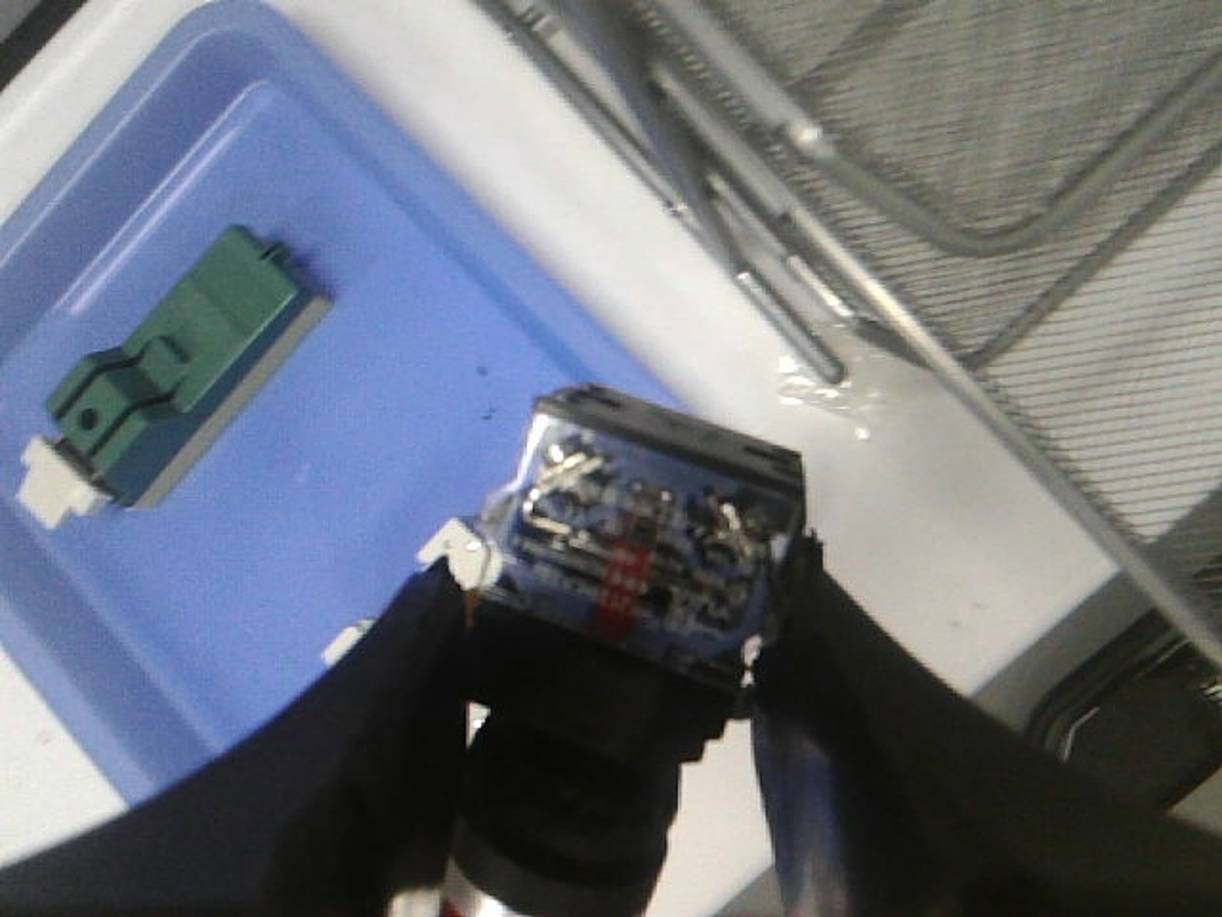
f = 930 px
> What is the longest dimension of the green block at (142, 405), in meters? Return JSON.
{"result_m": 0.117}
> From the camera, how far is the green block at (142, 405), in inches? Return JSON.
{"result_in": 14.5}
